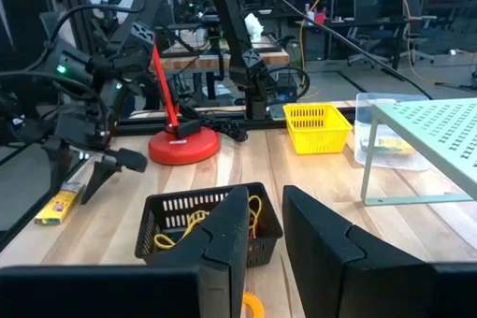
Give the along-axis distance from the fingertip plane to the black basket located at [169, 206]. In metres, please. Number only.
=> 0.257
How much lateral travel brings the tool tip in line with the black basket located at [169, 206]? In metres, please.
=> 0.106 left
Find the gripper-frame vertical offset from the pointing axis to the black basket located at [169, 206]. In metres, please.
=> 0.154 down
